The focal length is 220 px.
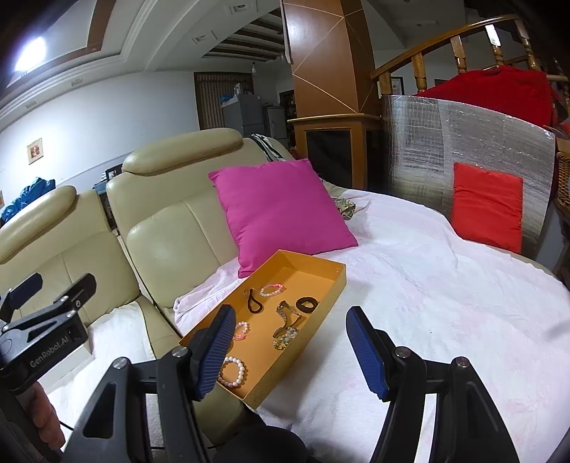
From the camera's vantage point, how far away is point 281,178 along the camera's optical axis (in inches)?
26.81

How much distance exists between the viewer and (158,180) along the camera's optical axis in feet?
2.15

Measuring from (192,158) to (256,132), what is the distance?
13.318ft

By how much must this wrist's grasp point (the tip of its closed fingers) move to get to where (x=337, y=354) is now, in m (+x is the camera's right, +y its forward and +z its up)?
(0.091, 0.244, -0.160)

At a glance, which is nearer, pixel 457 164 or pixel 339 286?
pixel 339 286

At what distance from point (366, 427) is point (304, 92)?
4.443 feet

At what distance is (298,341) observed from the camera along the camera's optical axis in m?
0.37

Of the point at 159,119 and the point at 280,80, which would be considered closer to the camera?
the point at 159,119

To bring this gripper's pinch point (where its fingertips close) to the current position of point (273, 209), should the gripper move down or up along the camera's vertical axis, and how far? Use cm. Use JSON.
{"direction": "up", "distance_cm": 15.7}

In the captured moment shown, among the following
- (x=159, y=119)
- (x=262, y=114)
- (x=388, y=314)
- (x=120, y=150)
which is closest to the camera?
(x=388, y=314)

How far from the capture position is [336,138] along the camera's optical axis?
1.01 metres

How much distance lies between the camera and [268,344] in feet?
1.37

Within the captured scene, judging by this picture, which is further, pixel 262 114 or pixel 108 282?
pixel 262 114

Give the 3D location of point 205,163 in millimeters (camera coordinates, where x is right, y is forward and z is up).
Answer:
(-329, 769, 343)

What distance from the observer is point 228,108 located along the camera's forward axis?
3.82 meters

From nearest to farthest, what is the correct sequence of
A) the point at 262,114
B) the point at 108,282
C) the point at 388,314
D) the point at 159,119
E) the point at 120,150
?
the point at 388,314 → the point at 108,282 → the point at 120,150 → the point at 159,119 → the point at 262,114

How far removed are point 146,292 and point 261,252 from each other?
0.49 m

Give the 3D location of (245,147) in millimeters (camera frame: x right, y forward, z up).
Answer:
(-202, 937, 487)

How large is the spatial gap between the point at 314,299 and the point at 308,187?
1.265 ft

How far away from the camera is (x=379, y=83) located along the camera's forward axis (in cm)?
89.7

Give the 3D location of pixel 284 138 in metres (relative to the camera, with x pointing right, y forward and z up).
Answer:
(-0.099, 4.820, 2.711)

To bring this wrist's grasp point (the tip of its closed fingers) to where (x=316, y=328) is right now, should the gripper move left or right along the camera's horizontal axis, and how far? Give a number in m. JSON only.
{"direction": "right", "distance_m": 0.056}

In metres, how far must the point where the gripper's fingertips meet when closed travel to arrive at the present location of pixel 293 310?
0.36

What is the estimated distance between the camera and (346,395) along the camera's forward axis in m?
0.30

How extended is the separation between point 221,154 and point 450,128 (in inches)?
43.57

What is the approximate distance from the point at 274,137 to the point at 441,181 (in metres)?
4.45

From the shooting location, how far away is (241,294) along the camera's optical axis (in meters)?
0.51
